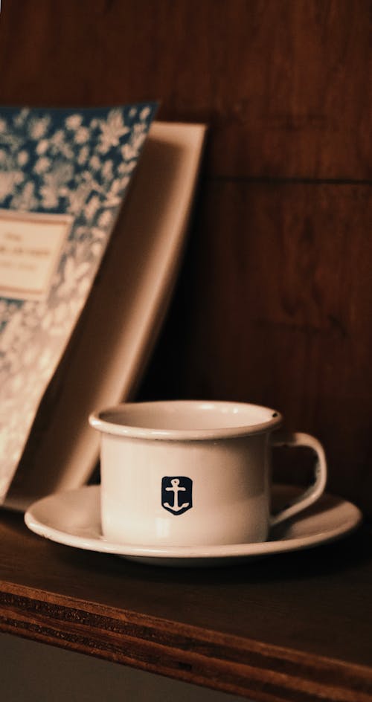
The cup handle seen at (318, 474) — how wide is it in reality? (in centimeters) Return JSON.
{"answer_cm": 2.9}
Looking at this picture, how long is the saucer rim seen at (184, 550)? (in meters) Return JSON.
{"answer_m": 0.132}
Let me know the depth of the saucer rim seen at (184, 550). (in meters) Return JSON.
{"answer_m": 0.546}
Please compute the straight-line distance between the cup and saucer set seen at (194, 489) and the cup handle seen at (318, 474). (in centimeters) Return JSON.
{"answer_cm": 7.3}
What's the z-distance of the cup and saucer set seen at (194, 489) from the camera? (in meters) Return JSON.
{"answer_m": 0.563}
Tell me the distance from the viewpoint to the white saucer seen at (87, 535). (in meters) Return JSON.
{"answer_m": 0.581}
